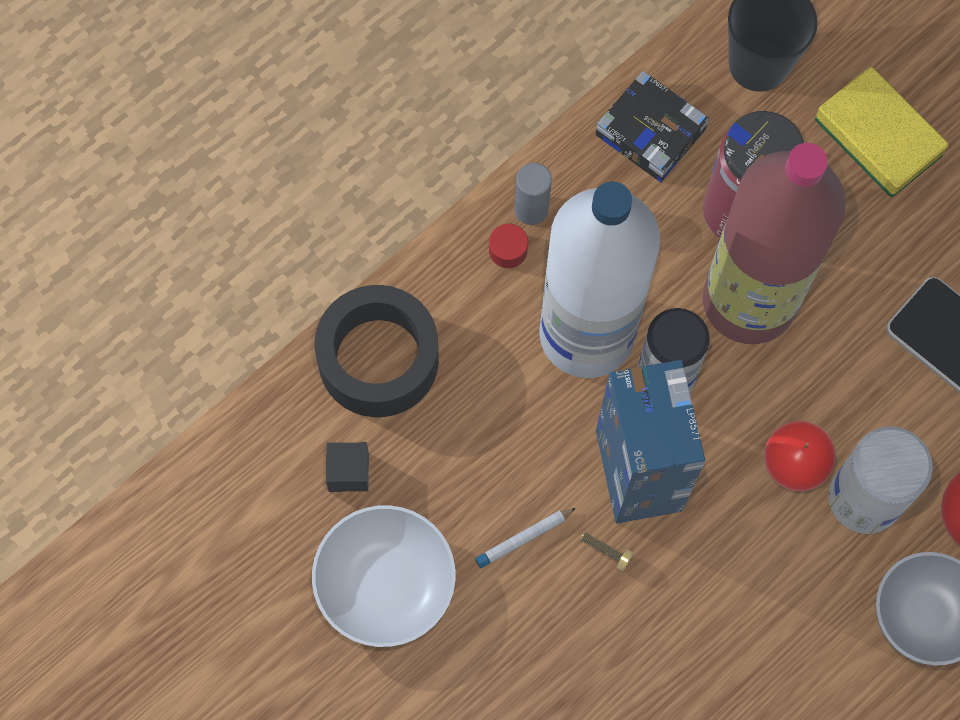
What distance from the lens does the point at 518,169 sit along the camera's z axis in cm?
179.9

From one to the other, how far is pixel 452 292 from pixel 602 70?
99.0 centimetres

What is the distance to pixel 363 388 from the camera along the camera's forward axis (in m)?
1.680

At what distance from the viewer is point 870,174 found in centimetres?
179.5

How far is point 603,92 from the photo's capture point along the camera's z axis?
71.85 inches

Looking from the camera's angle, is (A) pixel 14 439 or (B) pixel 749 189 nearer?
(B) pixel 749 189

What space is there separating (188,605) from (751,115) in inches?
25.61

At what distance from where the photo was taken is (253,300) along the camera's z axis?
2.557 metres

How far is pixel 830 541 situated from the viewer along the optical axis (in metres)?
1.690

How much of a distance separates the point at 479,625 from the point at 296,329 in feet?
3.128

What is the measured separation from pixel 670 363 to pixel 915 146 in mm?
393

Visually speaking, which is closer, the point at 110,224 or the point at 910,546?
the point at 910,546

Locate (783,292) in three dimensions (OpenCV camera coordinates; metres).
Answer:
(0.257, -0.057, 1.618)

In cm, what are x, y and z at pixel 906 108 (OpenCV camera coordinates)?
(40.1, -23.6, 179.4)

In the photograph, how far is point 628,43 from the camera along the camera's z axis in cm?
268.1

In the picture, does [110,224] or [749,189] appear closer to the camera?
[749,189]

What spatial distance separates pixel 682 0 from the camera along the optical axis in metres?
2.703

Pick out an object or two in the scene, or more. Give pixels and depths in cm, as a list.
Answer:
- bowl [383, 576]: 167.3 cm
